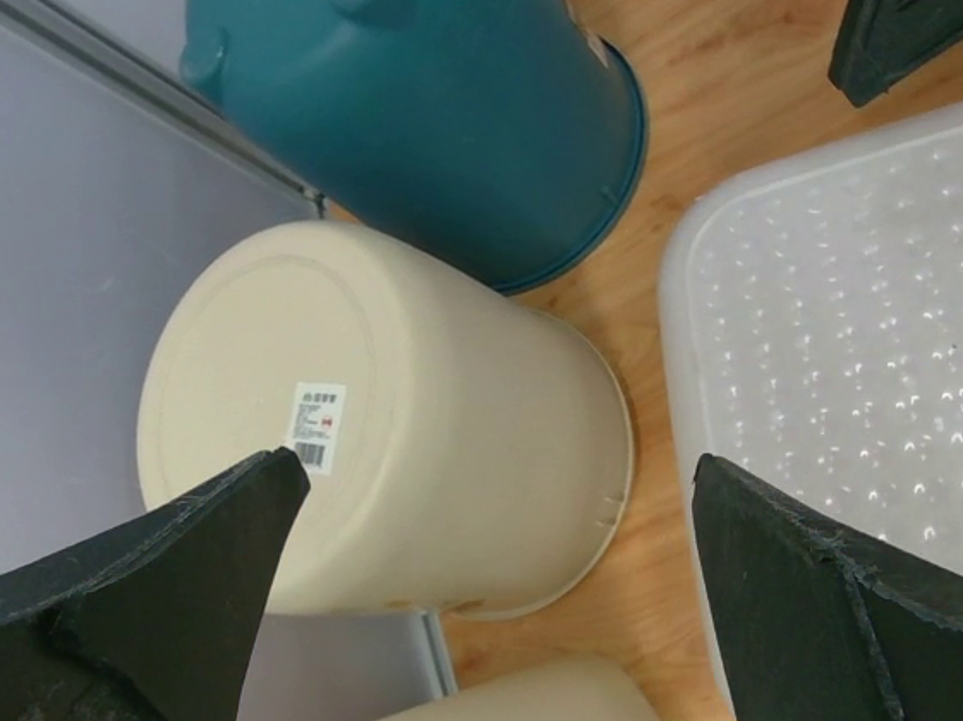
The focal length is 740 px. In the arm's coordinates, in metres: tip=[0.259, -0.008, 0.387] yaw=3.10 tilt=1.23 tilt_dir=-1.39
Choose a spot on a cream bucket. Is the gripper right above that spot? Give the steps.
Cream bucket: at (390, 430)
Where the gripper would land: (740, 542)
Gap right in the image ≈ -0.125 m
Gap up in the image ≈ 0.045 m
Image right, in the arm's axes = (cos(yaw), sin(yaw)) = (cos(3.10), sin(3.10)) = (-0.999, 0.042)
Image up, in the arm's axes = (-sin(yaw), cos(yaw)) = (-0.042, -0.999)
Move = gap right * image right + gap up * image up = -0.125 * (-0.999, 0.042) + 0.045 * (-0.042, -0.999) = (0.123, -0.050) m
New position = tip + move = (0.259, -0.008) + (0.123, -0.050) = (0.382, -0.058) m
Length of the move = sqrt(0.123^2 + (-0.050)^2) = 0.133 m
Lined up (within 0.02 m)? 0.133 >= 0.02, so no
